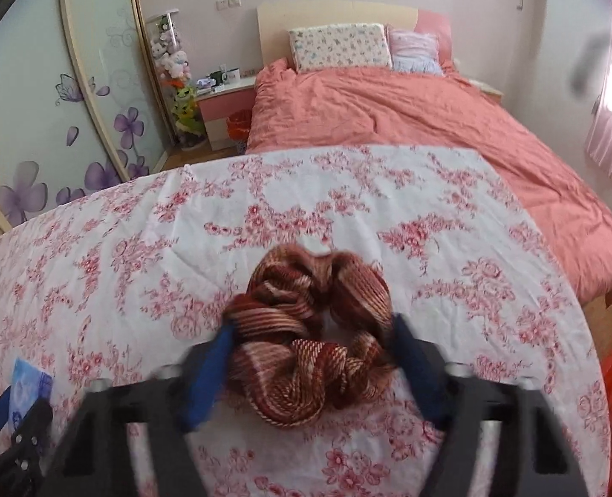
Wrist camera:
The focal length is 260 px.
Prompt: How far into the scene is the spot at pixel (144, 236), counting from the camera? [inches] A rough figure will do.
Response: approximately 7 inches

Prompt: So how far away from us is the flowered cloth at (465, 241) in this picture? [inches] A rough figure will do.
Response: approximately 6 inches

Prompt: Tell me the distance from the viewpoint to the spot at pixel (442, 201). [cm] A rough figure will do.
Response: approximately 19 centimetres

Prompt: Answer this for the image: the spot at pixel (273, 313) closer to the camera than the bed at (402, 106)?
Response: yes

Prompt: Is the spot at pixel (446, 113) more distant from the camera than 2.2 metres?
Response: no

